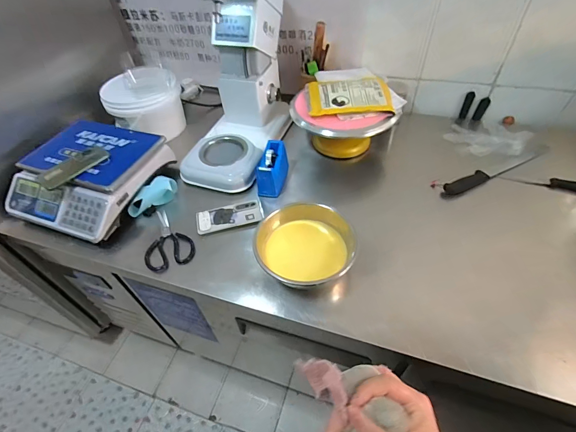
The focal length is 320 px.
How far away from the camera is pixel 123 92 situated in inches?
37.34

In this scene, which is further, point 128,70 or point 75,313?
point 75,313

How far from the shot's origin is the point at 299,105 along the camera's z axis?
0.915 meters

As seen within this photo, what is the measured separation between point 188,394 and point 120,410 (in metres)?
0.271

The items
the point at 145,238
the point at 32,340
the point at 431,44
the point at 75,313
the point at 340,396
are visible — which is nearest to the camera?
the point at 340,396

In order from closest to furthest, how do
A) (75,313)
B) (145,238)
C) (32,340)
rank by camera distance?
(145,238) < (75,313) < (32,340)

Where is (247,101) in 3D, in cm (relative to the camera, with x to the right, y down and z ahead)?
(-11.9, -32.6, 93.8)

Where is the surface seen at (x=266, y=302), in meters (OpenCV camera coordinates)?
(-0.045, 0.182, 0.664)

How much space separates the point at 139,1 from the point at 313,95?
0.707 meters

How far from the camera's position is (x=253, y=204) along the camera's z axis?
0.824m

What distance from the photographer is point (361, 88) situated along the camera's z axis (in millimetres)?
903

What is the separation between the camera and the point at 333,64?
1.067 meters

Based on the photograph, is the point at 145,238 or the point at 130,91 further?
the point at 130,91

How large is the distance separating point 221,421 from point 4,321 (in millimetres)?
1131

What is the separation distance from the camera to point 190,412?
47.24 inches

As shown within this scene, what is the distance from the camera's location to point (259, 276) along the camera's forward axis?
70.3 cm

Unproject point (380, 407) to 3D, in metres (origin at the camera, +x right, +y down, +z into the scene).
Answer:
(0.090, 0.189, 0.312)

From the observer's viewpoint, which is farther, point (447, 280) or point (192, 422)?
point (192, 422)

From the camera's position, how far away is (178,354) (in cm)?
132.5

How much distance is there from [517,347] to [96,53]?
4.524 ft

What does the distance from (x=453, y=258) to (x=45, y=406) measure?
61.62 inches

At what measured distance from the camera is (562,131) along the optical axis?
114.3cm

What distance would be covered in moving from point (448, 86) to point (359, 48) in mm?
294
